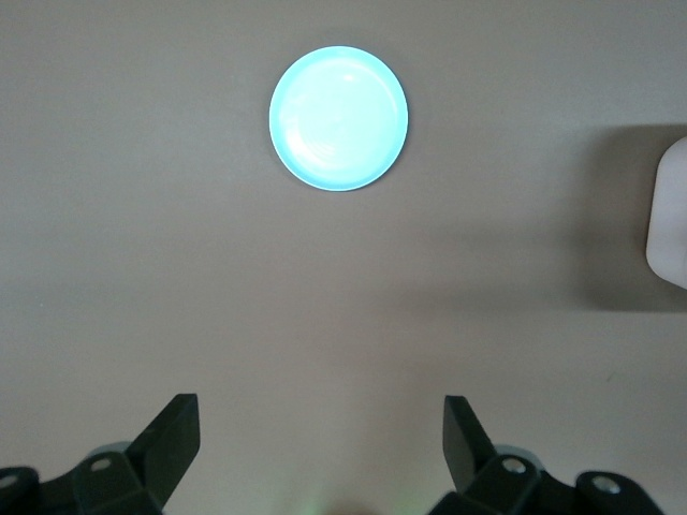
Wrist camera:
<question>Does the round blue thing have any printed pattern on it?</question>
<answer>No, it looks plain and glossy, with only some light reflections on it.</answer>
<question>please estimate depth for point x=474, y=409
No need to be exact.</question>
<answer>640 mm</answer>
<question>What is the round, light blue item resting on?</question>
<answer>It is resting on a plain greyish surface.</answer>
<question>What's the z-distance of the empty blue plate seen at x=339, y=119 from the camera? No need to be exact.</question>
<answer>563 mm</answer>
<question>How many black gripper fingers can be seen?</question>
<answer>Two.</answer>
